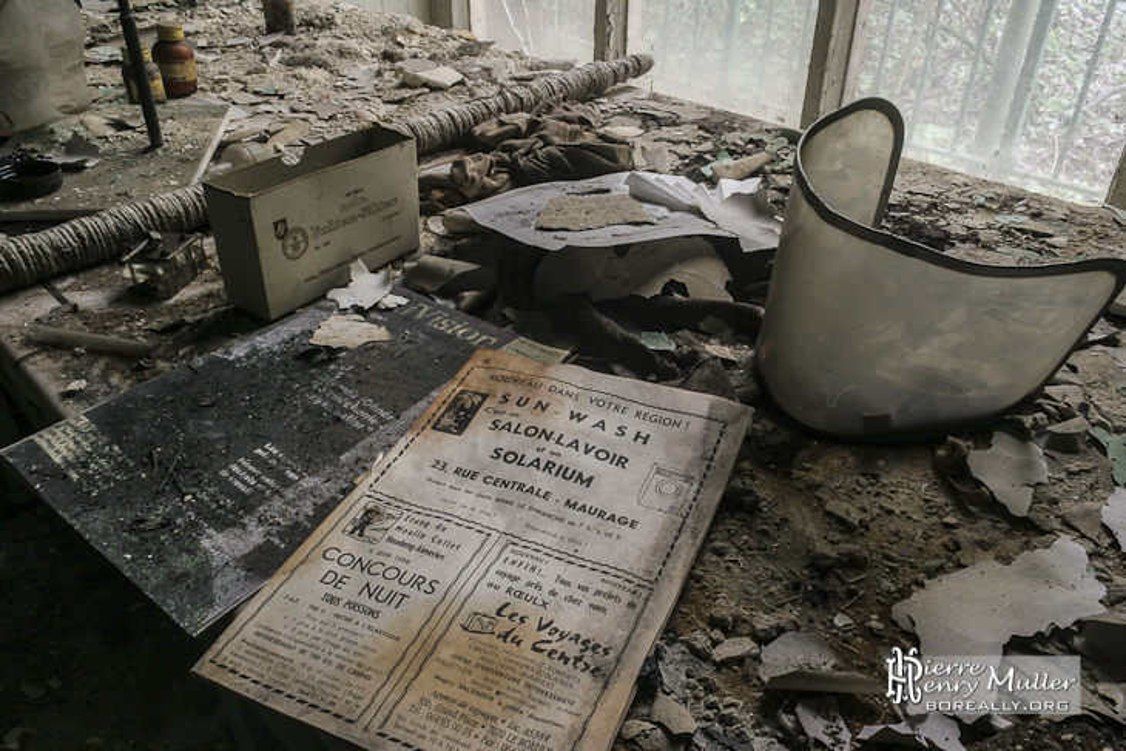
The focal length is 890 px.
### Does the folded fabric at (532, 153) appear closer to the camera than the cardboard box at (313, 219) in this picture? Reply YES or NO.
NO.

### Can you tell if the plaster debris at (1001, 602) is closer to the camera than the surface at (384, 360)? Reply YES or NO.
YES.

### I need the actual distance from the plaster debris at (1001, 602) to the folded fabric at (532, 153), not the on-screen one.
Just about 66.3cm.

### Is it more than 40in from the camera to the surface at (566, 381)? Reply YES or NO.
NO.

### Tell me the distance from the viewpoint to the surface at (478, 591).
I'd say 48.3cm.

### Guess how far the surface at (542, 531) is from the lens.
About 51.4cm from the camera.

